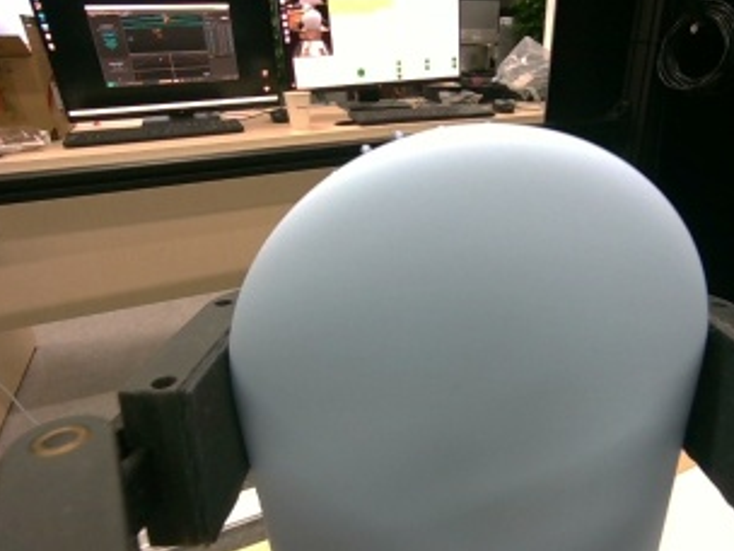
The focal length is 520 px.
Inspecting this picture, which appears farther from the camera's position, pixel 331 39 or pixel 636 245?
pixel 331 39

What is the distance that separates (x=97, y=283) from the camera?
1.50 m

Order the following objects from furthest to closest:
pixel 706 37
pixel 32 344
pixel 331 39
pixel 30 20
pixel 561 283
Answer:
pixel 32 344
pixel 331 39
pixel 30 20
pixel 706 37
pixel 561 283

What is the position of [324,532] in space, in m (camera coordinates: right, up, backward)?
(-0.006, -0.040, -0.081)

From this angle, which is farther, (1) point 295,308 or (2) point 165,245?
(2) point 165,245

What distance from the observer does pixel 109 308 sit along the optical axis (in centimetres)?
154.3

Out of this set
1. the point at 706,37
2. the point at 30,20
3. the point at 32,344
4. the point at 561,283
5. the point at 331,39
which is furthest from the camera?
the point at 32,344

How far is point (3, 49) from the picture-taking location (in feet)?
4.61

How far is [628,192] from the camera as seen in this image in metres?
0.07

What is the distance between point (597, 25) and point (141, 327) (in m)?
1.91

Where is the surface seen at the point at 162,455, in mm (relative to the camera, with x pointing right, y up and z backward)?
(-27, -24, -73)

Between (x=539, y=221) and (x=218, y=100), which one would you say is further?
(x=218, y=100)

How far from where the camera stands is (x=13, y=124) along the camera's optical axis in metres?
1.48

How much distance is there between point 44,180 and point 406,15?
132.2cm

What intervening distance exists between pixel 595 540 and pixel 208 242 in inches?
61.38

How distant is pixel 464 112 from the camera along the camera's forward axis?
1618 mm

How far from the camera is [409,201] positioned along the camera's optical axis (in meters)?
0.07

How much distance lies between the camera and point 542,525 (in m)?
0.07

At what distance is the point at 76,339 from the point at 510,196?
2.34m

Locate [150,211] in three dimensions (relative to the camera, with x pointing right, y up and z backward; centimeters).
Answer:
(-57.5, 17.2, -146.2)

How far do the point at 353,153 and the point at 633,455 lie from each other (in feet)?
3.32

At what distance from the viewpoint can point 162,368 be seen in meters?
0.08

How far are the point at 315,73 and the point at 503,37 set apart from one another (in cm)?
286.2
